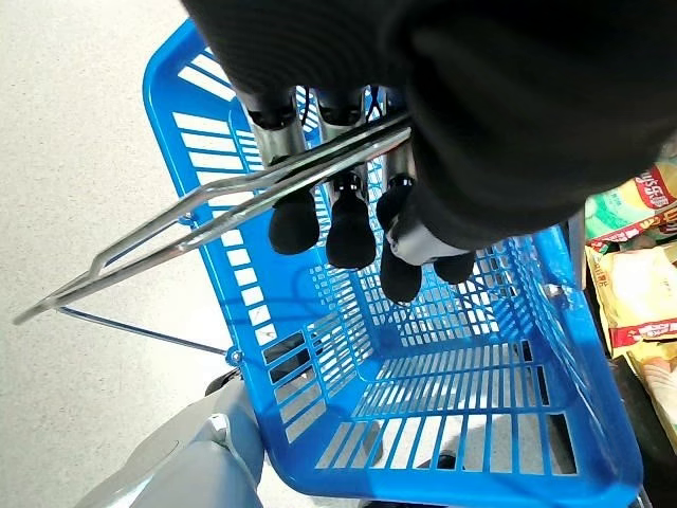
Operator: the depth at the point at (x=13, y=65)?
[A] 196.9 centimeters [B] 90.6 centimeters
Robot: [B]
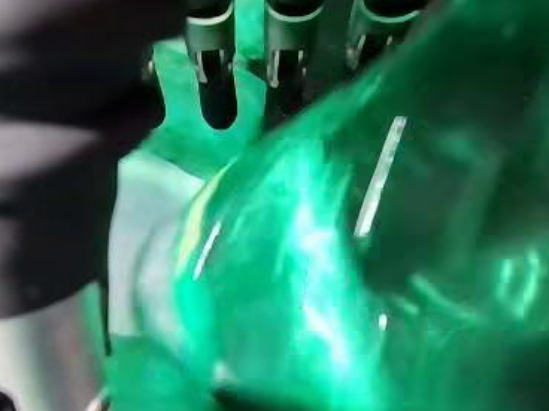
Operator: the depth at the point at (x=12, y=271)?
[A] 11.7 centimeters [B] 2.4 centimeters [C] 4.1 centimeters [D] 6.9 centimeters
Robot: [D]
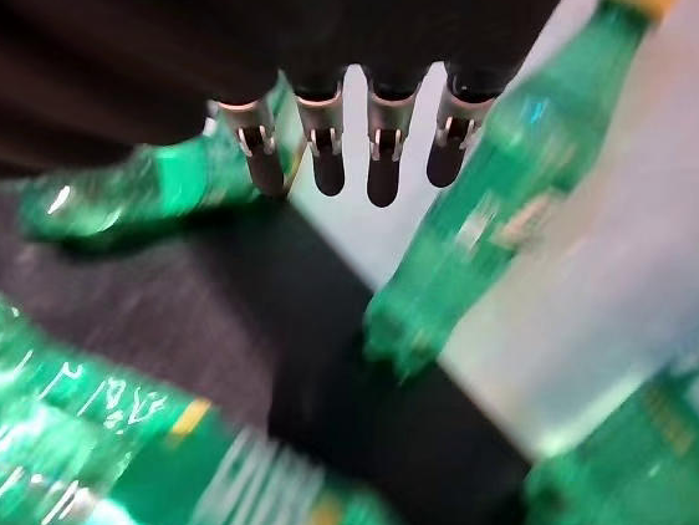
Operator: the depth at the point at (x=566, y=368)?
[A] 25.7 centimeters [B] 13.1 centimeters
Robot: [A]
